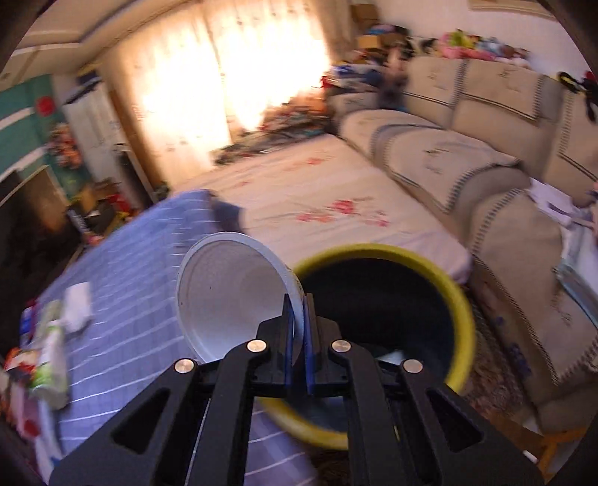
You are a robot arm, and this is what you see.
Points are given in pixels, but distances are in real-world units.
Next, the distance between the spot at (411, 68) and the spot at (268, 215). The 3D distance between the spot at (411, 68) and the spot at (268, 215) comes to 1.71 m.
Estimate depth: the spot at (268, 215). The spot at (268, 215) appears at a camera distance of 1.27 m.
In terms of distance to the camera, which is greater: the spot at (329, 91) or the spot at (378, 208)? Of the spot at (329, 91) and the spot at (378, 208), the more remote from the camera is the spot at (329, 91).
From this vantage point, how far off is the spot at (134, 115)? The spot at (134, 115) has a depth from the camera of 1.86 m.
